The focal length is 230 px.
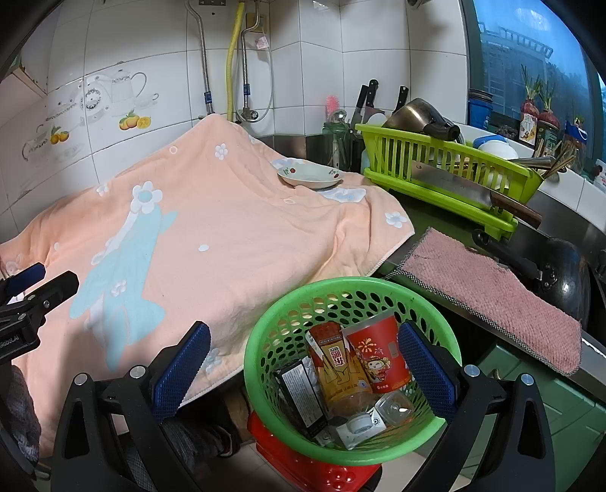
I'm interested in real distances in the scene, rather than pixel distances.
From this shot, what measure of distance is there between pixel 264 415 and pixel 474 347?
1.097 feet

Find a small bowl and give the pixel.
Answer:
(309, 176)

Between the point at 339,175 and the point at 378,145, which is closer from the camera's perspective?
the point at 378,145

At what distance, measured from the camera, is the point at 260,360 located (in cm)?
26.0

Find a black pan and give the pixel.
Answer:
(564, 276)

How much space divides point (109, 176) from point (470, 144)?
1.049 m

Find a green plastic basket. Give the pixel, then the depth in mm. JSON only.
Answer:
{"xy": [265, 341], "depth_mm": 290}

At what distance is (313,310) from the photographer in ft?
1.192

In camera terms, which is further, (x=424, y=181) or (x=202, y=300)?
(x=424, y=181)

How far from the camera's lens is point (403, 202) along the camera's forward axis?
507mm

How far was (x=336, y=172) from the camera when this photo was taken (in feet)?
2.114

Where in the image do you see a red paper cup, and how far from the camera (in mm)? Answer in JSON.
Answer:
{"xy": [379, 356], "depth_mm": 280}

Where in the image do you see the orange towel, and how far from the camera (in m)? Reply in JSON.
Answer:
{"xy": [227, 235], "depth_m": 0.404}

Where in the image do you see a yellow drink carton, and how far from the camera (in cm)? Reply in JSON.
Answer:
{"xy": [337, 371], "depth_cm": 28.3}

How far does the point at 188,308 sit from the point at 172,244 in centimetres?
18.2

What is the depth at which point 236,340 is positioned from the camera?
30.2 centimetres

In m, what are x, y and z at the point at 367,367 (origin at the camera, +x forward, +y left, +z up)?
(0.292, -0.091, -0.154)

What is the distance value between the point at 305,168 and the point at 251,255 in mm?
427

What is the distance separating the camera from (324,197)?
0.498 meters

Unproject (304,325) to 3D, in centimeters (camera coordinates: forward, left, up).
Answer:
(36.6, -0.3, -11.0)

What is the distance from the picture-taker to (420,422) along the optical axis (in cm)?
19.4

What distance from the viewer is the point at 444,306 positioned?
0.954ft

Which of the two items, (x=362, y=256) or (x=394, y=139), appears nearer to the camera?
(x=362, y=256)
